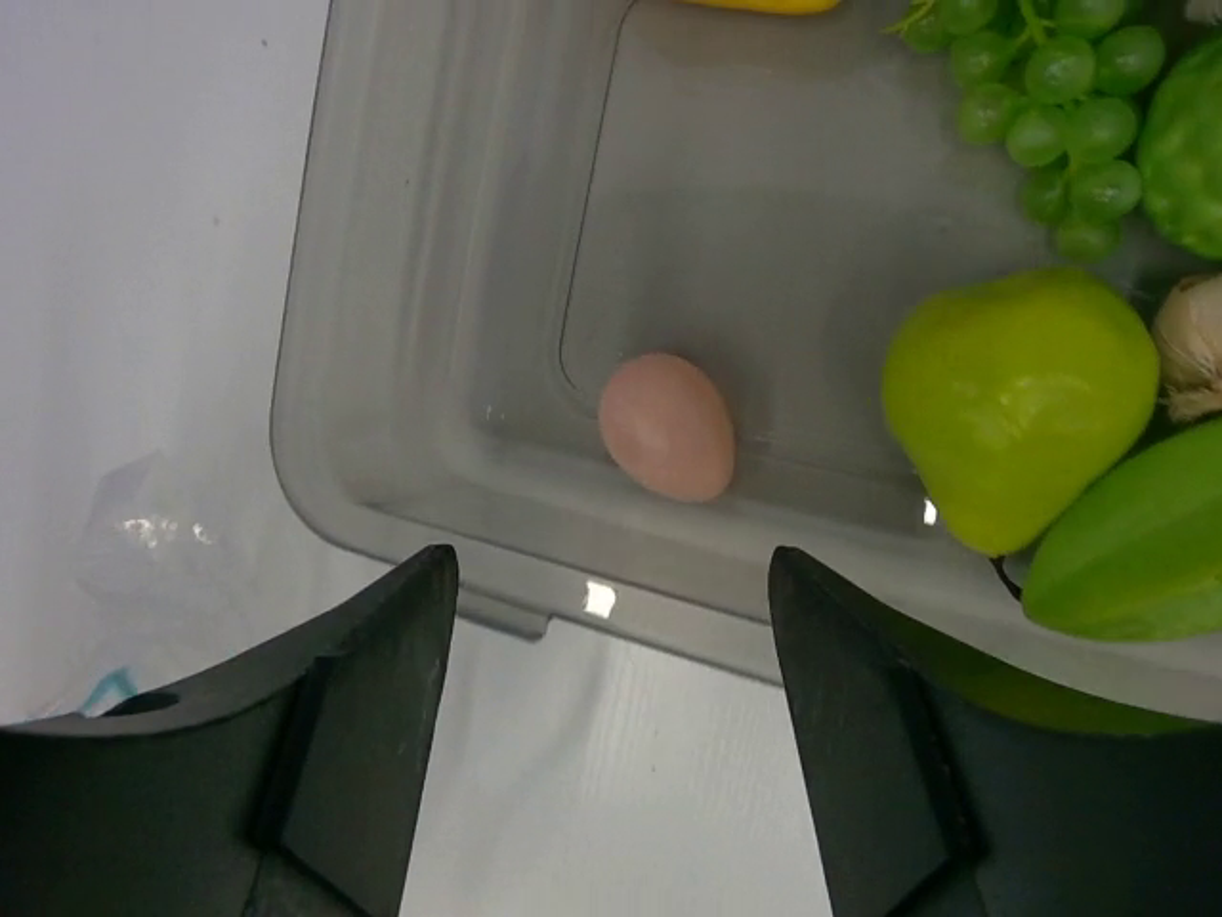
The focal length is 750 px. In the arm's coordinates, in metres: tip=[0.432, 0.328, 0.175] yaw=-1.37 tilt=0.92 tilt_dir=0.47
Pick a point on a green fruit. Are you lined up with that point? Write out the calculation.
Green fruit: pixel (1020, 381)
Going straight down, the gripper lands at: (749, 516)
Error right in the picture ~ 0.088 m
Error up in the picture ~ 0.043 m
Picture right, in the arm's axes = (cos(yaw), sin(yaw)) = (cos(-1.37), sin(-1.37)) = (0.199, -0.980)
Picture up, in the arm's axes = (-sin(yaw), cos(yaw)) = (0.980, 0.199)
Move = error right * picture right + error up * picture up = 0.088 * (0.199, -0.980) + 0.043 * (0.980, 0.199) = (0.060, -0.078) m
New position = tip + move = (0.432, 0.328) + (0.060, -0.078) = (0.492, 0.250) m
Length of the move = sqrt(0.060**2 + (-0.078)**2) = 0.098 m
Lined up (within 0.02 m)? 0.098 >= 0.02, so no
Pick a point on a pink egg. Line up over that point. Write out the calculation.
Pink egg: pixel (663, 415)
Going straight down, the gripper lands at: (749, 516)
Error right in the picture ~ -0.022 m
Error up in the picture ~ 0.038 m
Picture right, in the arm's axes = (cos(yaw), sin(yaw)) = (cos(-1.37), sin(-1.37)) = (0.199, -0.980)
Picture up, in the arm's axes = (-sin(yaw), cos(yaw)) = (0.980, 0.199)
Move = error right * picture right + error up * picture up = -0.022 * (0.199, -0.980) + 0.038 * (0.980, 0.199) = (0.033, 0.029) m
New position = tip + move = (0.432, 0.328) + (0.033, 0.029) = (0.465, 0.357) m
Length of the move = sqrt(0.033**2 + 0.029**2) = 0.044 m
Lined up to begin with (within 0.02 m)? 0.044 >= 0.02, so no
